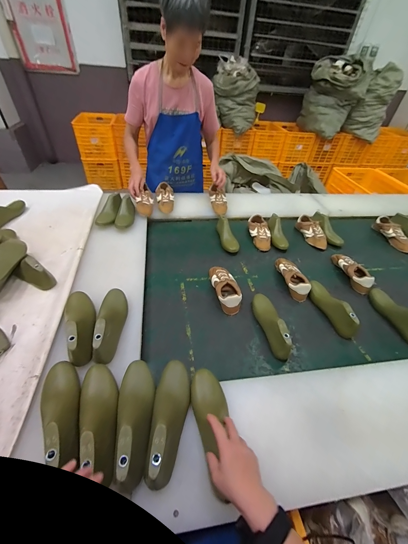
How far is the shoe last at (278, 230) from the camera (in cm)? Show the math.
Edges: (272, 214), (284, 251)
True span across the view: about 19.3 cm
Span in the image = sqrt((284 - 272)^2 + (251 - 214)^2) = 39 px
Focal length: about 230 px
Distance = focal length * true span / span in the image = 230 * 19.3 / 39 = 113.8 cm
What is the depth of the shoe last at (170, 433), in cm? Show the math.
Edges: (178, 360), (156, 490)
True span across the view: about 27.9 cm
Span in the image = sqrt((178 - 156)^2 + (490 - 360)^2) = 132 px
Distance = focal length * true span / span in the image = 230 * 27.9 / 132 = 48.6 cm
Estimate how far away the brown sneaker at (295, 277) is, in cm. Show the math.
Edges: (281, 258), (304, 301)
True span across the view: about 19.8 cm
Span in the image = sqrt((304 - 281)^2 + (301 - 258)^2) = 49 px
Distance = focal length * true span / span in the image = 230 * 19.8 / 49 = 92.9 cm
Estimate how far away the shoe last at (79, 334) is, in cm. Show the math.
Edges: (79, 291), (79, 367)
True span across the view: about 21.0 cm
Span in the image = 367 - 291 = 76 px
Distance = focal length * true span / span in the image = 230 * 21.0 / 76 = 63.6 cm
